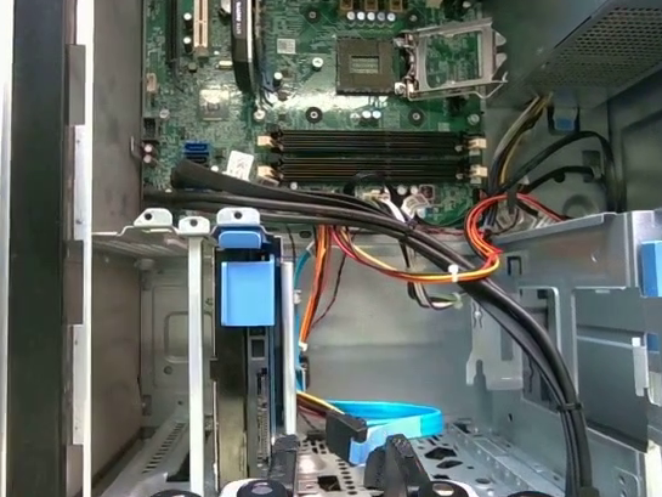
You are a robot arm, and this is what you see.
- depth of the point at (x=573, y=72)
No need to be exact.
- The camera is separated from the point at (x=573, y=72) by 32 centimeters.
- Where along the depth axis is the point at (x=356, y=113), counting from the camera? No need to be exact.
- The point at (x=356, y=113) has a depth from the camera of 35 centimeters.
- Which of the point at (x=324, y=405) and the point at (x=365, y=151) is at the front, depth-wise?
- Of the point at (x=324, y=405) and the point at (x=365, y=151), nearest the camera position is the point at (x=324, y=405).
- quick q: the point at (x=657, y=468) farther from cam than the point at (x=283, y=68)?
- no
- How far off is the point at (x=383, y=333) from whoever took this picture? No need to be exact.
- Seen from the camera, the point at (x=383, y=333) lies at a depth of 36 centimeters.
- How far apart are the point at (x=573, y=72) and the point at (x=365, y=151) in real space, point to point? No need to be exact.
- The 3D distance between the point at (x=573, y=72) and the point at (x=365, y=151) comes to 14 centimeters.
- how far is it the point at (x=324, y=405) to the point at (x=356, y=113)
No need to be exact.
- The distance separating the point at (x=324, y=405) and the point at (x=356, y=113) is roughly 21 centimeters.
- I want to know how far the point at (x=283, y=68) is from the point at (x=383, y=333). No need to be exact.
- Taking depth into account, the point at (x=283, y=68) and the point at (x=383, y=333) are 21 centimeters apart.
